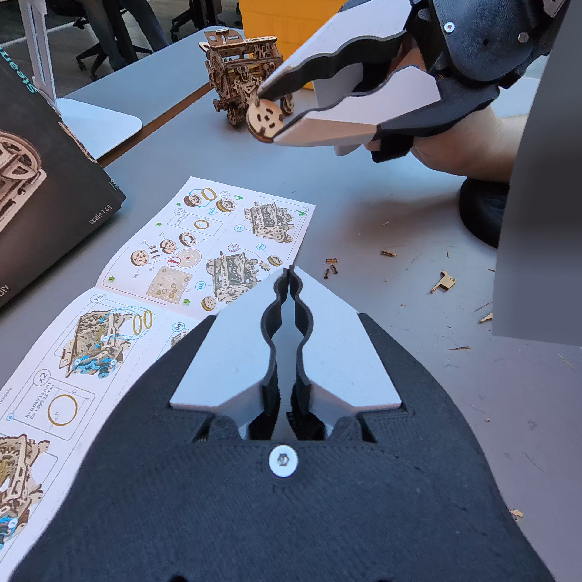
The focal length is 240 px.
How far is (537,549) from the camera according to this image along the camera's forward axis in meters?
0.123

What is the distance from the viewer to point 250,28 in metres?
0.354

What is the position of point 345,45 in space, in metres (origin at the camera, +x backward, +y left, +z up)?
(-0.145, -0.032, 0.146)

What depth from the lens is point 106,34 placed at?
6.109 feet

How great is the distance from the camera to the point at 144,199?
24.8cm

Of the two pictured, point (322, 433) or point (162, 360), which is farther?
point (322, 433)

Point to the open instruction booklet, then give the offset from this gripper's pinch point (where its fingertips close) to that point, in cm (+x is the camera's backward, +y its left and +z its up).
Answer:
(176, 267), offset (-4.6, 9.3, 0.5)

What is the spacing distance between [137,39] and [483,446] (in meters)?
3.831

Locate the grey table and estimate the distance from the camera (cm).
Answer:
[362, 204], 25.5 cm

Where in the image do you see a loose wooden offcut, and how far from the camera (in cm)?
(444, 281), 20.3 cm

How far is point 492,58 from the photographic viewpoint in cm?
14.1

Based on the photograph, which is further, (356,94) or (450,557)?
(356,94)

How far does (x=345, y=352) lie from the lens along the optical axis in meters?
0.079

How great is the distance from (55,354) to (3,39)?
4.606 m

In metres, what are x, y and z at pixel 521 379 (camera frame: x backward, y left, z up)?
(-0.166, -0.157, -0.061)

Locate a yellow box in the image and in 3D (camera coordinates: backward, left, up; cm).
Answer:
(283, 22), at (-33.5, 1.0, 36.9)

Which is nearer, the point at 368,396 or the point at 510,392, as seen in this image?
the point at 368,396

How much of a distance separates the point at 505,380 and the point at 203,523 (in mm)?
203

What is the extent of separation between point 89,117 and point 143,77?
5.81 inches

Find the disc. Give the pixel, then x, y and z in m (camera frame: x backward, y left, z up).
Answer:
(264, 122), at (-0.159, 0.017, 0.110)

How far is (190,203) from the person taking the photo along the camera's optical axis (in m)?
0.247

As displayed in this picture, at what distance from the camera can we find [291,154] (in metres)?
0.299

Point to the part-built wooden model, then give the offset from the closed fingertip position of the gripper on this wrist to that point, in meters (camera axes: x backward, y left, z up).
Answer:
(241, 71), offset (-0.131, 0.057, 0.241)
